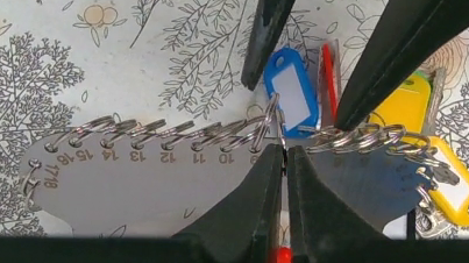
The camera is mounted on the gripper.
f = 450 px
- What is the forward (approach-axis) distance from the jaw tips to the blue key at pixel (293, 91)? Roughly is fine. Don't use digits.
- five centimetres
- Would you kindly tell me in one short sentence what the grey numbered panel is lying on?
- The grey numbered panel is on a white surface patterned with plants and flowers.
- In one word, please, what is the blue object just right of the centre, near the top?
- Tag
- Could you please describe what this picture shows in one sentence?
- Dark gripper fingers reach over a grey numbered panel lined with metal rings, with blue and yellow tags nearby, all on a white surface with plant drawings.
